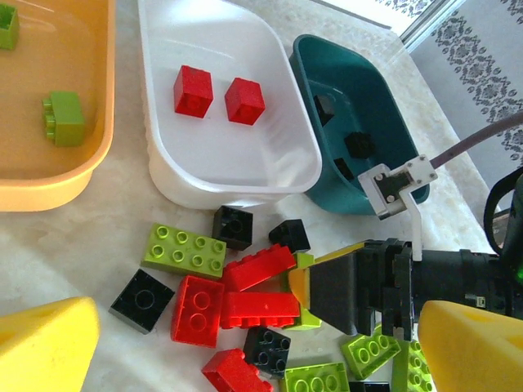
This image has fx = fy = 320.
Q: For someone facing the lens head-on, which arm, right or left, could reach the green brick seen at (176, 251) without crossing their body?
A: right
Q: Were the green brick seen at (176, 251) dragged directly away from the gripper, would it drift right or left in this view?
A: left
